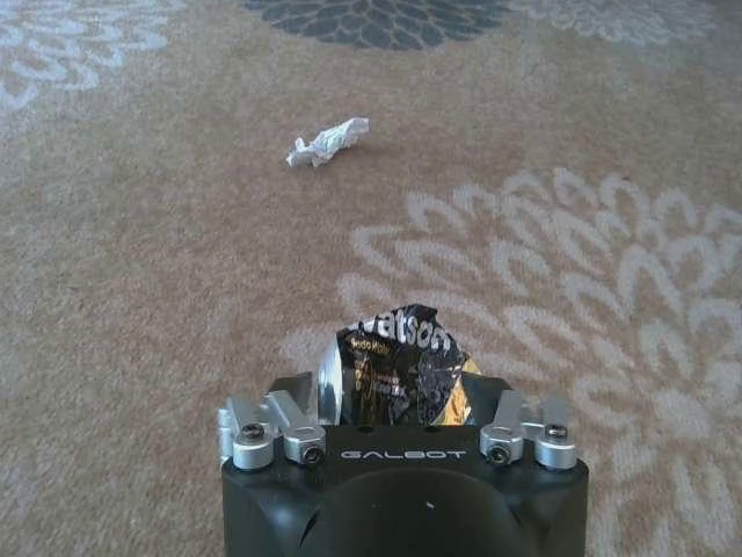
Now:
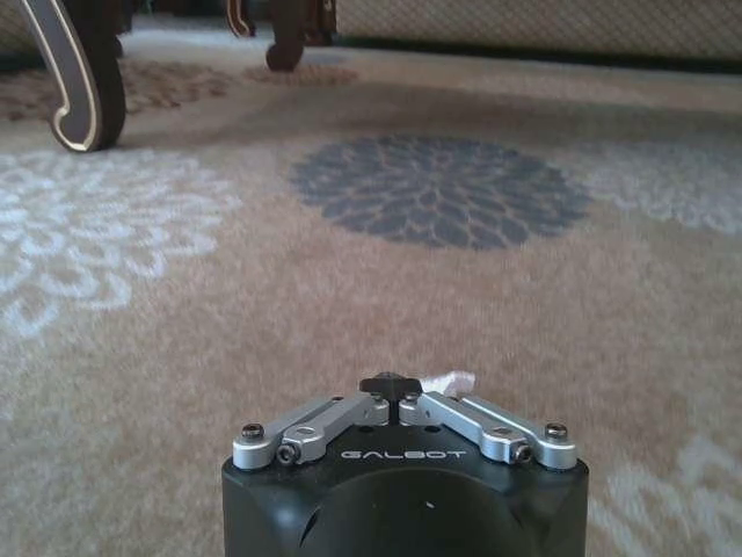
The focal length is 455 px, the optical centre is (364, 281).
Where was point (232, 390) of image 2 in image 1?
[194, 142]
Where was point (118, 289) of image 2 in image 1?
[86, 75]
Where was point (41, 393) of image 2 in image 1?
[46, 145]
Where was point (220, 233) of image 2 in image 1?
[169, 32]
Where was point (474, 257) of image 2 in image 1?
[393, 55]
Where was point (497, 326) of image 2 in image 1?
[401, 105]
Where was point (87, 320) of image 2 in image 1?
[66, 98]
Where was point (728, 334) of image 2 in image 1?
[575, 113]
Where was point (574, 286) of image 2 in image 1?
[470, 78]
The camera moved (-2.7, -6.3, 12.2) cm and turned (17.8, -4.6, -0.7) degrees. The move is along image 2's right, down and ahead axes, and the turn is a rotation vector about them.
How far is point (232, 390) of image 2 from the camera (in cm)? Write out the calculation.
Match in image 1: (194, 142)
Lens distortion: small
Corrected for the turn = (194, 142) rotated by (-17.8, 4.6, 0.7) degrees = (242, 287)
Shift in y = 287 - 390 = -103 px
Pixels from centre = 287 - 281 = 6 px
Depth = (focal length × move down - pixels from centre × move ahead) / shift = (455 × (-6.3) - 6 × 12.2) / (-103) = (-2866.5 - 73.2) / (-103) = -2939.7 / (-103) = 28.5 cm
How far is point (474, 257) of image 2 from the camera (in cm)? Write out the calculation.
Match in image 1: (393, 55)
Lens distortion: small
Corrected for the turn = (393, 55) rotated by (-17.8, 4.6, 0.7) degrees = (427, 212)
Shift in x = 427 - 474 = -47 px
Pixels from centre = 427 - 364 = 63 px
Depth = (focal length × move right - pixels from centre × move ahead) / shift = (455 × (-2.7) - 63 × 12.2) / (-47) = (-1228.5 - 768.6) / (-47) = -1997.1 / (-47) = 42.5 cm
